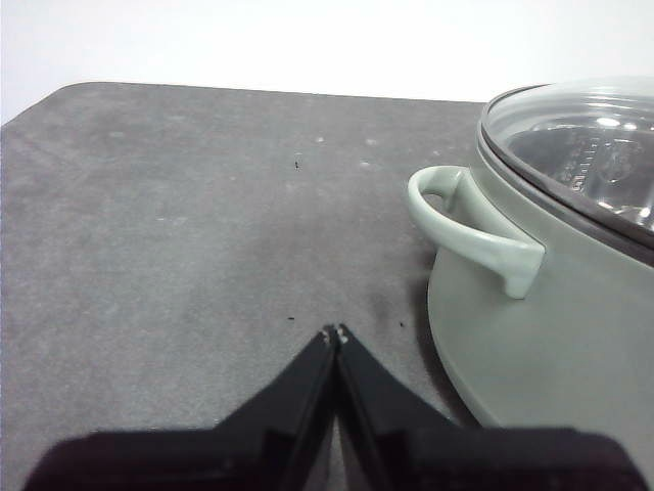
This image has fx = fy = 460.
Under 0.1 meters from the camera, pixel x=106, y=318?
nope
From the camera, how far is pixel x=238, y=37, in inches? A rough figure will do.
Depth: 28 inches.
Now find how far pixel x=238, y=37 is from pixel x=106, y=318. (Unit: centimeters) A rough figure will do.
54 centimeters or so.
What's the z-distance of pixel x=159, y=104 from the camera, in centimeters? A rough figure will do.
About 65 centimeters from the camera.
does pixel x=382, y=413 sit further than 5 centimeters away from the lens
yep
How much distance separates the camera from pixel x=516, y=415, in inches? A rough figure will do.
It's about 8 inches away.
